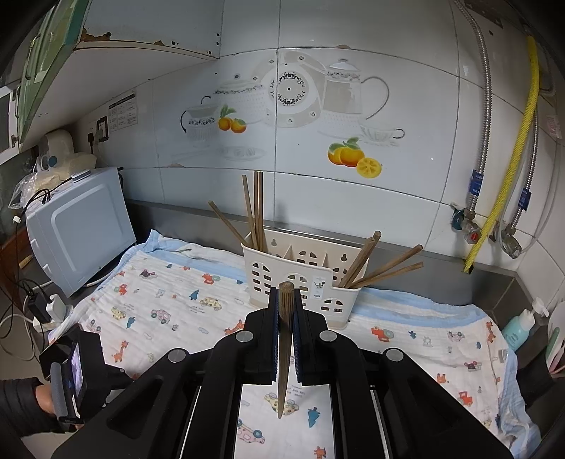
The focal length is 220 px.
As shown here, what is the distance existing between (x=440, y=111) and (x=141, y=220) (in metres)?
0.806

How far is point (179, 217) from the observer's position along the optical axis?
1.704 feet

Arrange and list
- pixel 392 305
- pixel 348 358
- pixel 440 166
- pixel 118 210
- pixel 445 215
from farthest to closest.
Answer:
pixel 118 210
pixel 392 305
pixel 445 215
pixel 440 166
pixel 348 358

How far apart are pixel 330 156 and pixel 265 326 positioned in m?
0.344

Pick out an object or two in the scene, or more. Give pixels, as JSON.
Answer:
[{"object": "microwave", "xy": [81, 226]}]

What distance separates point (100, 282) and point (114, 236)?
5.46 inches

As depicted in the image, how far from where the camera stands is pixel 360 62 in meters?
0.254

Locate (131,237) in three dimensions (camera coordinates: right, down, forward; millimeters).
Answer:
(-453, -9, 545)

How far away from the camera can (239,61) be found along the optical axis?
0.305 metres

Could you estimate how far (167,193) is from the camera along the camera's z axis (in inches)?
20.82

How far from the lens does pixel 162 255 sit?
528 mm

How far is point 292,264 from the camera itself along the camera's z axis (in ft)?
1.018

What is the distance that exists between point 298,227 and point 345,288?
18.2 cm

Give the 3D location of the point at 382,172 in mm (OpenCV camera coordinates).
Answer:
(180, -121, 345)

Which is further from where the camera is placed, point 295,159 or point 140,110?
point 140,110

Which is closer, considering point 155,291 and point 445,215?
point 445,215

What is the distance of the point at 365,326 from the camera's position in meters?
0.368

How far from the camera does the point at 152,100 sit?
1.284 ft
